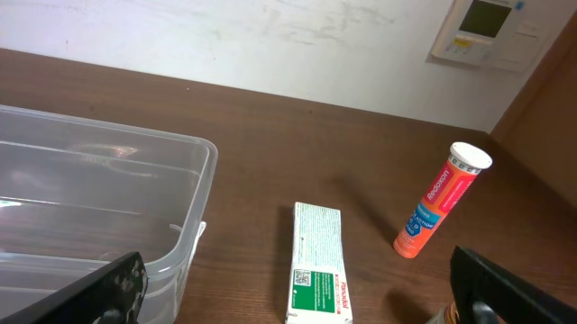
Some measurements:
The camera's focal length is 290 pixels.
**Question:** If someone blew on the box at [105, 188] from the side facing away from the middle of the photo, which way would it drift in the image, right or left?
A) right B) left
**Answer:** A

**Question:** Nudging the white cap at [471, 156] so it sits nearer the image's vertical centre line means moving it which way, left or right?
A) right B) left
**Answer:** B

**Question:** Suppose someone nudged the white cap at [471, 156] closer to the gripper. In the camera's view, would it shift right or left?
A) left B) right
**Answer:** A

